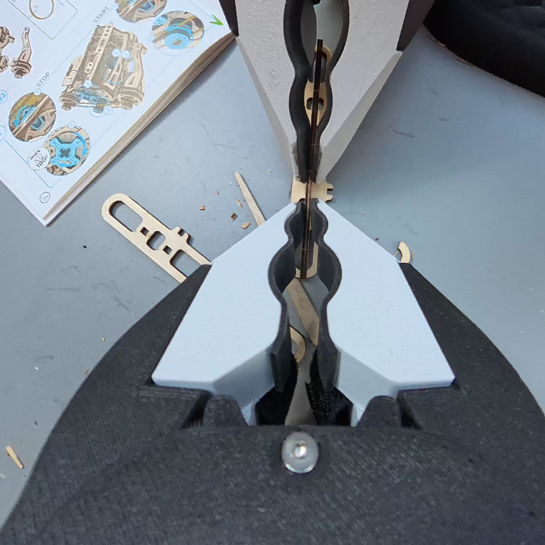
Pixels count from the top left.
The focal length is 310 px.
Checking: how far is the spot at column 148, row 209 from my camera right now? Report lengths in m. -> 0.17 meters
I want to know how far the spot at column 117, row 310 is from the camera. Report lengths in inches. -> 7 inches
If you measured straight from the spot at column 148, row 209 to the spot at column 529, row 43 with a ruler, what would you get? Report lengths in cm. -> 21 centimeters
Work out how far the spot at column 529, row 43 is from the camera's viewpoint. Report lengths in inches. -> 5 inches
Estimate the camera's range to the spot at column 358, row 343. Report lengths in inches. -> 3 inches
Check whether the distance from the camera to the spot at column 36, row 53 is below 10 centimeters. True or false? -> False
